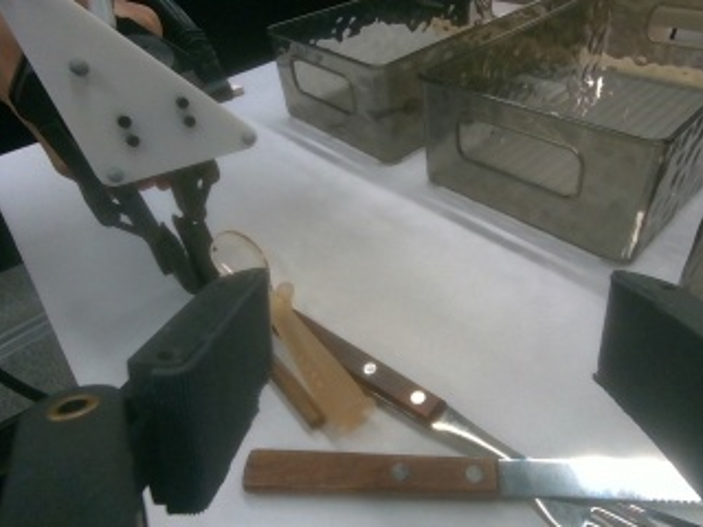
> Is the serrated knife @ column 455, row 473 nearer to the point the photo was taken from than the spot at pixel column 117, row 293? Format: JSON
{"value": true}
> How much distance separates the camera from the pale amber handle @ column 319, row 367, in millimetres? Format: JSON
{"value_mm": 217}
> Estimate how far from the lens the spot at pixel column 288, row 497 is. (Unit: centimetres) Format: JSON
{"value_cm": 18.9}
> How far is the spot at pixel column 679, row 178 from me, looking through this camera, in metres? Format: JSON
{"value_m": 0.240}
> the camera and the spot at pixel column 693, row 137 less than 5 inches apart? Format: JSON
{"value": false}
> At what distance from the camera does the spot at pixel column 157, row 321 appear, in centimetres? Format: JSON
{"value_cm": 27.8}
